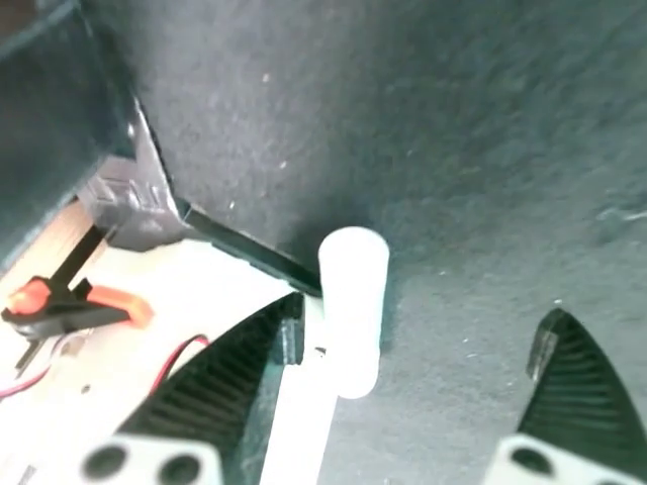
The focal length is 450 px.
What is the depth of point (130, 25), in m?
0.100
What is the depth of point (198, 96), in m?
0.111
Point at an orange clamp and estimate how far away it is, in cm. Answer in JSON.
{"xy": [76, 304], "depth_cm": 15.6}
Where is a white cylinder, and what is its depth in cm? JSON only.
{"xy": [353, 304], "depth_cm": 14.2}
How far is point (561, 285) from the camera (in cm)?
13.1
